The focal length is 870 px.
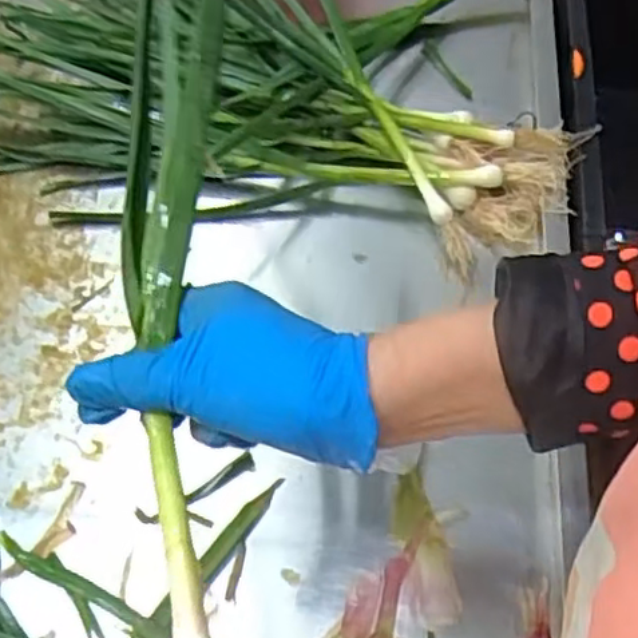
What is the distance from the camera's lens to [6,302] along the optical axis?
645mm

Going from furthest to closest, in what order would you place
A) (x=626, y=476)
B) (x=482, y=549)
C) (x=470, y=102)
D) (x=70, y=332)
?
(x=470, y=102) → (x=70, y=332) → (x=482, y=549) → (x=626, y=476)

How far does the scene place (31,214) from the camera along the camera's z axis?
26.93 inches

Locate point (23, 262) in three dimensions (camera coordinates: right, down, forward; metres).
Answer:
(-0.222, -0.042, 0.662)

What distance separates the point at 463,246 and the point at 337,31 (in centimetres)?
20.0

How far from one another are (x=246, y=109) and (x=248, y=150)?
34 mm

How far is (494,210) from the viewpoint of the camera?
0.637m

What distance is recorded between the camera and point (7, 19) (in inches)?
29.28

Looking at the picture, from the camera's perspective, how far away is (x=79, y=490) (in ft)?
1.865

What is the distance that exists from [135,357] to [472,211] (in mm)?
348

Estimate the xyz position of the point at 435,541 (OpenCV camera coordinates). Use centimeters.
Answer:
(7.1, 13.6, 52.9)

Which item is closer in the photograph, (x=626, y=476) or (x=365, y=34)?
(x=626, y=476)

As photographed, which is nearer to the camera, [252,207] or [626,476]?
[626,476]

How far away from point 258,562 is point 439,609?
0.113 m

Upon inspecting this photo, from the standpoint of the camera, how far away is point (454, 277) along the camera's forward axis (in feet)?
2.066

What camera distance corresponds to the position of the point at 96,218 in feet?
2.209

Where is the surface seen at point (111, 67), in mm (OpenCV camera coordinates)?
(-168, -205, 710)

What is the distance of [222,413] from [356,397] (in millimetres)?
54

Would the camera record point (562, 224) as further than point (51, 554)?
Yes

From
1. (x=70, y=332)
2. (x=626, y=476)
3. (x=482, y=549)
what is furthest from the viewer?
(x=70, y=332)

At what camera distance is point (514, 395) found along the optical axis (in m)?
0.355

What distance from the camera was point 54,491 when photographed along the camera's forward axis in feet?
1.868

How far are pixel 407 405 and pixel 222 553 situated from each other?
23.9cm
